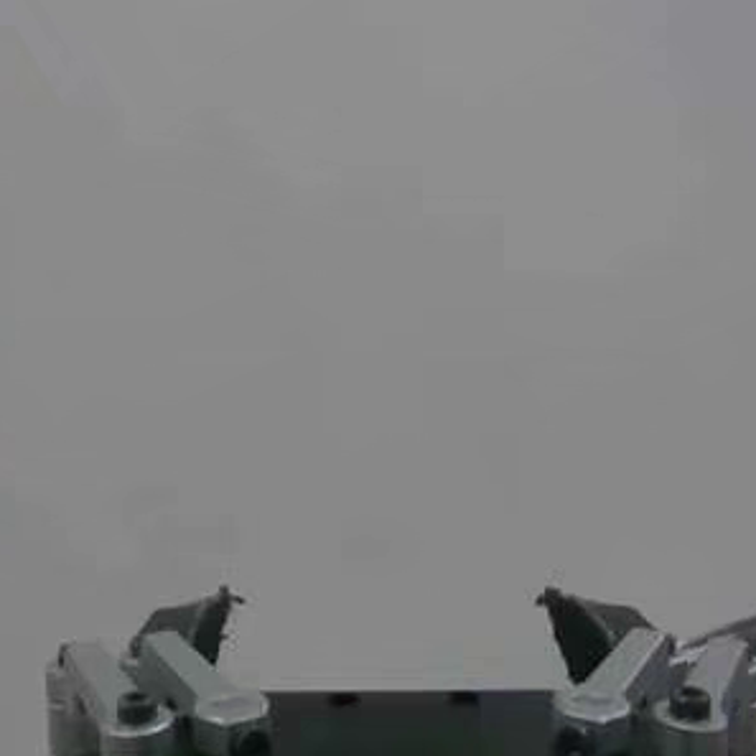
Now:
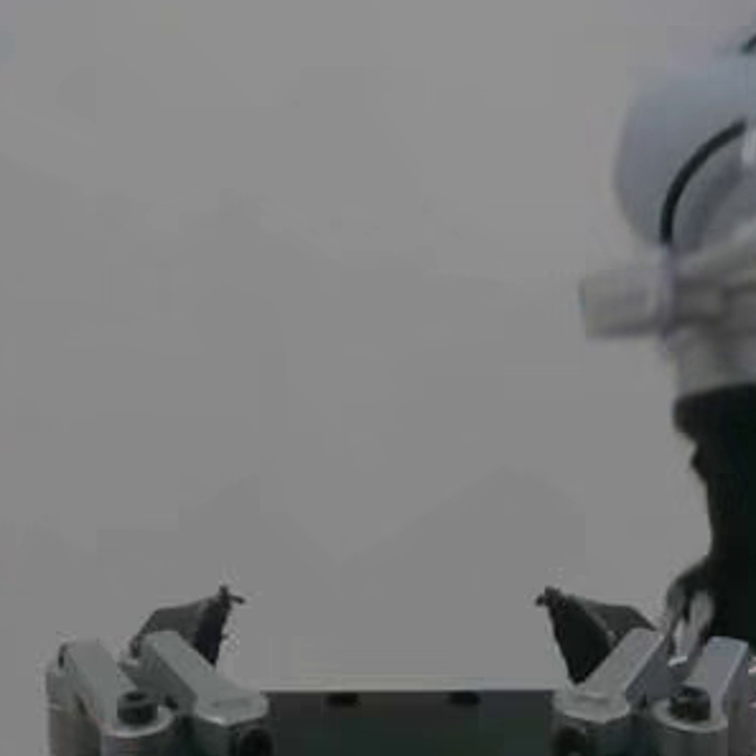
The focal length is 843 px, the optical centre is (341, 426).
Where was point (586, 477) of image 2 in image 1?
[601, 404]
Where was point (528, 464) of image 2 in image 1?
[543, 393]
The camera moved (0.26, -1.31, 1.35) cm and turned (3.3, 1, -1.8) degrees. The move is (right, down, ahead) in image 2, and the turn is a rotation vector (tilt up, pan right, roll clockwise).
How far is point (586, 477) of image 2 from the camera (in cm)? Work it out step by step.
Match in image 1: (601, 404)
Lens distortion: small
With the camera's turn undone = (601, 404) rotated by (-3.3, -1, 1.8) degrees = (585, 460)
Disparity in y = 460 − 477 = -17 px
Pixels from centre = 460 − 426 = 34 px
Depth = (focal length × move down − pixels from centre × move ahead) / disparity = (843 × (-1.31) − 34 × 1.35) / (-17) = (-1104.33 − 45.9) / (-17) = -1150.23 / (-17) = 67.7 cm
